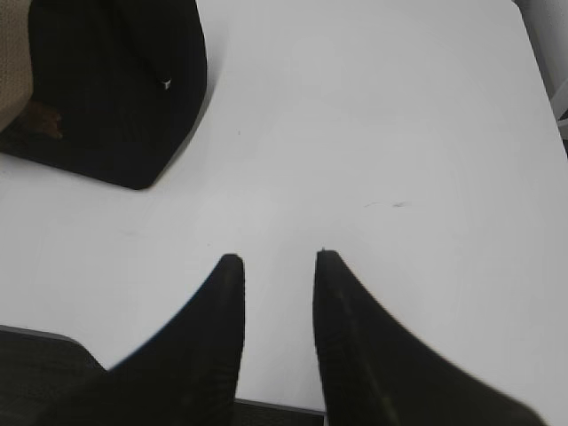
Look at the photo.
- If the black bag at 116,89 were picked up and set down at the dark strip at 276,411, which way would it have moved across the image: left or right?
- right
- Up or down in the image: which way must the dark strip at 276,411 move to reach the black bag at 116,89?
- up
- If we drive the gripper forward 0.18m, do the fingertips go past the point where they'd be even with the black bag at 116,89? Write 1 for yes and 0 for no.
- 0
